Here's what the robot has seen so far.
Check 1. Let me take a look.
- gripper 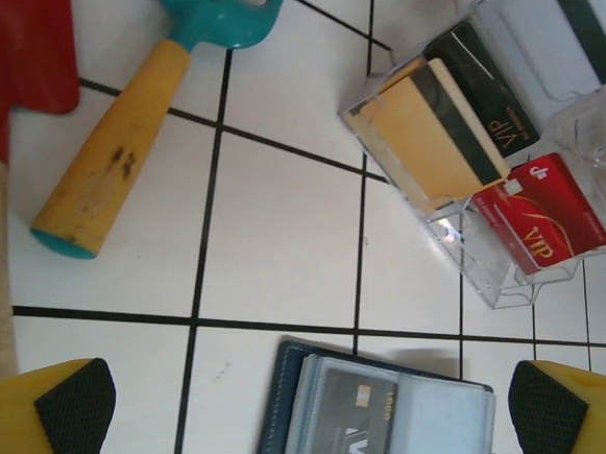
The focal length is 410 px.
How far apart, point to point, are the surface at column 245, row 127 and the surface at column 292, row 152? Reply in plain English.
As the crow flies, the surface at column 245, row 127 to the surface at column 292, row 152 is 0.031 meters.
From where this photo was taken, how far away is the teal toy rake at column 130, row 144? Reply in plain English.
The depth of the teal toy rake at column 130, row 144 is 0.166 meters.
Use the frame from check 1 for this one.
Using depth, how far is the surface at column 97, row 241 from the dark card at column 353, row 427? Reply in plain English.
Measured in 3D, the distance from the surface at column 97, row 241 to the dark card at column 353, row 427 is 0.160 meters.
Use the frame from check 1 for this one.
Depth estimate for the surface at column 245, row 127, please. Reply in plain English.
The range from the camera to the surface at column 245, row 127 is 0.224 meters.
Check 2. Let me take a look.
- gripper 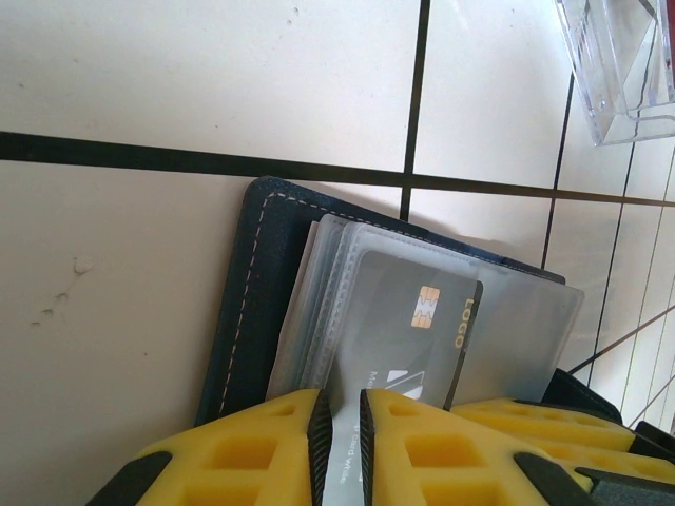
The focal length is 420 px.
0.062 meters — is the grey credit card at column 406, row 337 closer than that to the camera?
No
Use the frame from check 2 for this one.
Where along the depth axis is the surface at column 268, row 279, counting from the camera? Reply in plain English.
The distance from the camera to the surface at column 268, row 279 is 0.085 meters.
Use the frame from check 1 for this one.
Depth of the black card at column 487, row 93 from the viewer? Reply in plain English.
The black card at column 487, row 93 lies at roughly 0.238 meters from the camera.
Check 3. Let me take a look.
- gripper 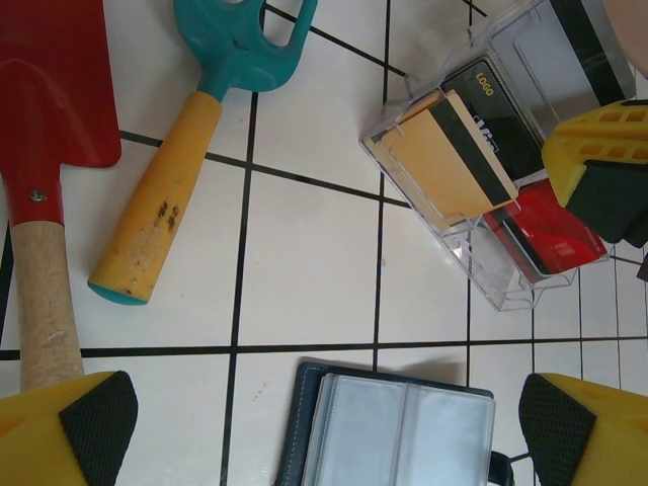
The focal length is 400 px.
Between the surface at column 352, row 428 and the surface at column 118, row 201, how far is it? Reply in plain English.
Taking depth into account, the surface at column 118, row 201 and the surface at column 352, row 428 are 0.177 meters apart.
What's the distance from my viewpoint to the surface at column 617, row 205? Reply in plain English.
The camera depth at the surface at column 617, row 205 is 0.213 meters.
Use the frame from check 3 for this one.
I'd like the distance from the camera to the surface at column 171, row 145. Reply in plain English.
The camera sees the surface at column 171, row 145 at a depth of 0.179 meters.
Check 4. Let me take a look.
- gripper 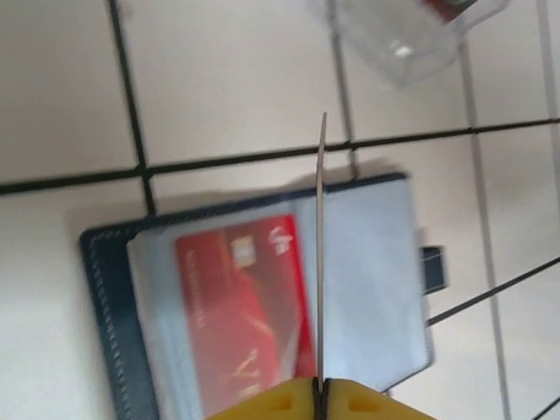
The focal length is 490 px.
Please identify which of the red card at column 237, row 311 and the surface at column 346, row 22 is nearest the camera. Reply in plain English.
Of the red card at column 237, row 311 and the surface at column 346, row 22, the camera is closer to the red card at column 237, row 311.
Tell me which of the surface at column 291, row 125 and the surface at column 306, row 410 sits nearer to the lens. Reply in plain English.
In the comparison between the surface at column 291, row 125 and the surface at column 306, row 410, the closer to the camera is the surface at column 306, row 410.
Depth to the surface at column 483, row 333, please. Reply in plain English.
The surface at column 483, row 333 lies at roughly 0.283 meters from the camera.
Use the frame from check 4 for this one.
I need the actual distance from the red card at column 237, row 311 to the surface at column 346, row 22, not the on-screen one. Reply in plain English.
The real-world distance between the red card at column 237, row 311 and the surface at column 346, row 22 is approximately 0.144 meters.
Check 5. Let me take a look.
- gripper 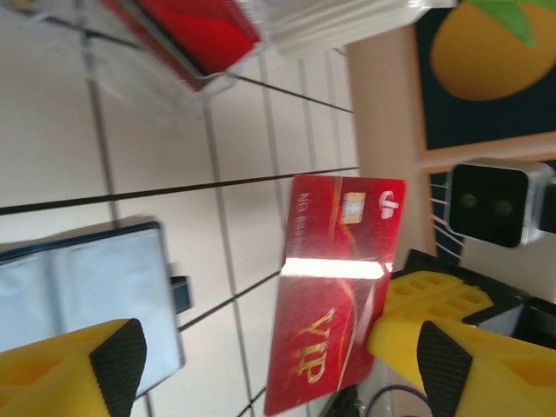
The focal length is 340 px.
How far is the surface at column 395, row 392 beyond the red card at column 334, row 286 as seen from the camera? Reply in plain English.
The depth of the surface at column 395, row 392 exceeds that of the red card at column 334, row 286 by 0.586 meters.
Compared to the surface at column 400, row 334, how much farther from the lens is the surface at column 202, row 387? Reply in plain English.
The camera's distance to the surface at column 202, row 387 is greater than its distance to the surface at column 400, row 334 by 0.127 meters.
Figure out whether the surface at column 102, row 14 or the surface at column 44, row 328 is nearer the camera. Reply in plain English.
Of the two, the surface at column 44, row 328 and the surface at column 102, row 14, the one nearest the camera is the surface at column 44, row 328.
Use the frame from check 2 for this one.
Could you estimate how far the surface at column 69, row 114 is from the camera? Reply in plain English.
The distance between the lens and the surface at column 69, row 114 is 0.063 meters.
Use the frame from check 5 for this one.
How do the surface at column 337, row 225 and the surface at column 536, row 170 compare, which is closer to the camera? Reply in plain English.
Checking the surface at column 337, row 225 against the surface at column 536, row 170, the one with less depth is the surface at column 337, row 225.
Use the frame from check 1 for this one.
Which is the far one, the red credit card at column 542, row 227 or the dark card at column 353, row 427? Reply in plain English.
Of the two, the red credit card at column 542, row 227 and the dark card at column 353, row 427, the farther is the red credit card.
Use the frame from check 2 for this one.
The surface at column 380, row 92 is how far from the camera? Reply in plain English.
The z-distance from the camera to the surface at column 380, row 92 is 0.103 meters.
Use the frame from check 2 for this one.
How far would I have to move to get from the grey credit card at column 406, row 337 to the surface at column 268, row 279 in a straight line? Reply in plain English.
The grey credit card at column 406, row 337 and the surface at column 268, row 279 sit about 0.042 meters from each other.
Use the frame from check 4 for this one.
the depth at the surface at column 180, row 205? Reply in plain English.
The picture puts the surface at column 180, row 205 at a depth of 0.183 meters.
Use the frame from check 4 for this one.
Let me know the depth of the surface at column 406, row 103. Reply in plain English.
Looking through the camera, the surface at column 406, row 103 is about 0.252 meters away.
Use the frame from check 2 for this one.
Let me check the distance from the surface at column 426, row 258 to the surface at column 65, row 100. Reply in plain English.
A string stretched from the surface at column 426, row 258 to the surface at column 65, row 100 would measure 0.081 meters.
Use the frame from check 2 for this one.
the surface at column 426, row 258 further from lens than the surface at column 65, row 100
Yes
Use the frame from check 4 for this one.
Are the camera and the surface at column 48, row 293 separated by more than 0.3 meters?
No
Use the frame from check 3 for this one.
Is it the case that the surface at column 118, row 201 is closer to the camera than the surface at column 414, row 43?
Yes
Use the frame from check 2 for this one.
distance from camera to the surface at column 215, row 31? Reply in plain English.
The depth of the surface at column 215, row 31 is 0.075 meters.
